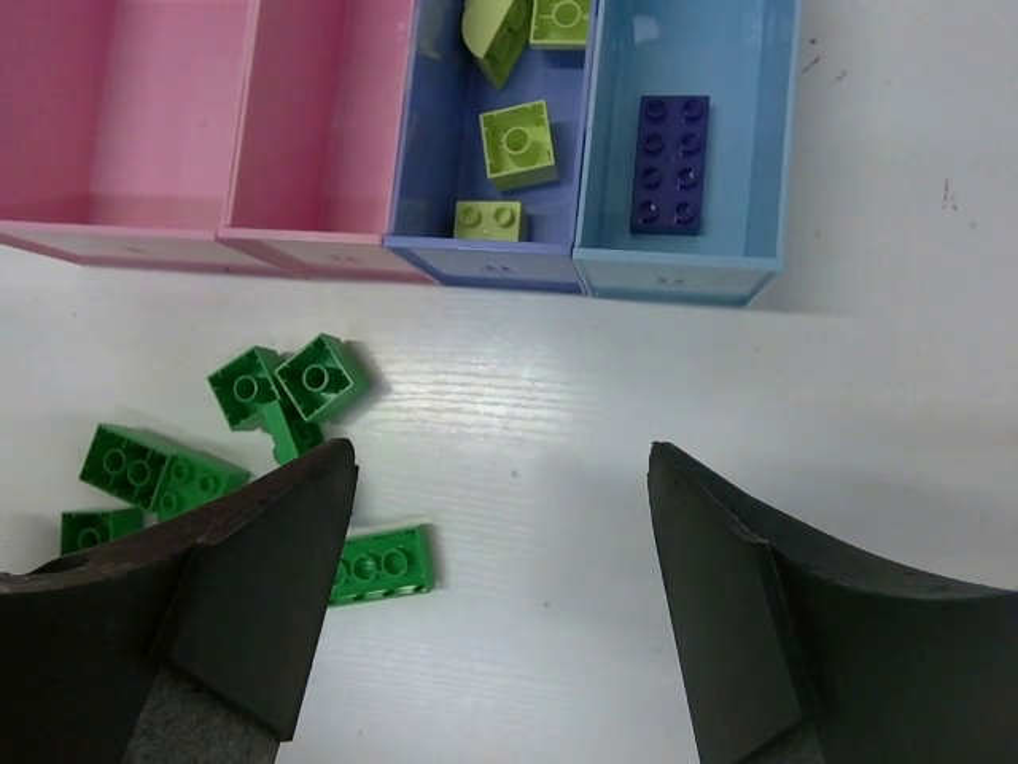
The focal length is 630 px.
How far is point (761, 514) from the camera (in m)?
0.097
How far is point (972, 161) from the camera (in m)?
0.273
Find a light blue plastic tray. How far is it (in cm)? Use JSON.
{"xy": [729, 51], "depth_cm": 29.4}
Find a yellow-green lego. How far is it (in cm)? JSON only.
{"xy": [497, 32], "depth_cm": 28.4}
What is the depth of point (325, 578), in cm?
12.9
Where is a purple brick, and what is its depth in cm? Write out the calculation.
Location: (670, 175)
Endpoints: (665, 232), (676, 97)
Size in the image = √((676 − 665)² + (232 − 97)²) = 135 px
Real size ≈ 6.3 cm
Distance = focal length × real size / size in the image = 630 × 6.3 / 135 = 29.4 cm
